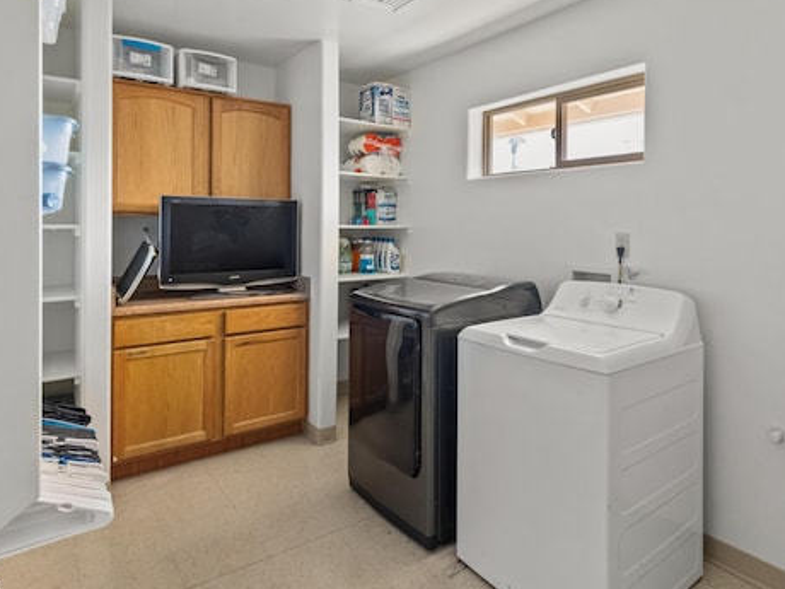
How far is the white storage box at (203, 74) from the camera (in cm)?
302.1
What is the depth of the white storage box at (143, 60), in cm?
279.5
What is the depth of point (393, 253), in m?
3.684
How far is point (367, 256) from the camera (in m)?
3.676
